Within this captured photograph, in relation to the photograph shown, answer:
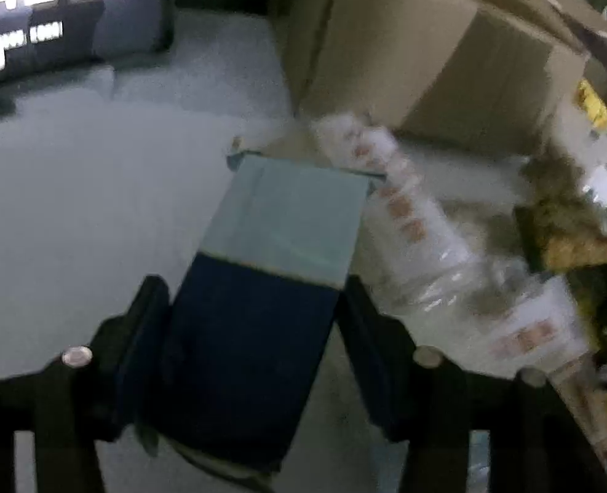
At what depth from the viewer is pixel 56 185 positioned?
0.182 meters

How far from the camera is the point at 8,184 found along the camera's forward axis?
17.0cm

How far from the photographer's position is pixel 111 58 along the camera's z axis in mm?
237

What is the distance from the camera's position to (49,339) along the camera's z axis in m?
0.140

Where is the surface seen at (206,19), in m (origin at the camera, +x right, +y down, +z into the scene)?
(-0.099, -0.244, 0.345)

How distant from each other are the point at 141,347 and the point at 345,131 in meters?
0.180

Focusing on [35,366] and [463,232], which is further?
[463,232]

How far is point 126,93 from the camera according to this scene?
239 millimetres

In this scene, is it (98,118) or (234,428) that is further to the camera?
(98,118)

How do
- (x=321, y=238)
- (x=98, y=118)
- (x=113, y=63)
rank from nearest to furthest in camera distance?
(x=321, y=238)
(x=98, y=118)
(x=113, y=63)

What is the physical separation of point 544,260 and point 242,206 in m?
0.198

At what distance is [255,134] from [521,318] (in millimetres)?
200

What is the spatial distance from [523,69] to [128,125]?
30.1cm

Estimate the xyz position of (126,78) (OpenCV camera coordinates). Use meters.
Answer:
(-0.136, -0.129, 0.249)

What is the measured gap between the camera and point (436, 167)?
28.6 cm

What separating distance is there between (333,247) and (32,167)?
0.614ft

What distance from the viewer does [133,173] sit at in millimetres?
202

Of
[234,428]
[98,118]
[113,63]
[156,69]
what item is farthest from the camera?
[156,69]

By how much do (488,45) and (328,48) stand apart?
0.407 ft

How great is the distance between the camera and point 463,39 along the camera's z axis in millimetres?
216

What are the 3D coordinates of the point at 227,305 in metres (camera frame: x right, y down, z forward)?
(-0.022, 0.017, 0.107)

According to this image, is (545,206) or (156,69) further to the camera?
(156,69)

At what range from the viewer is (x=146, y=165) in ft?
0.683
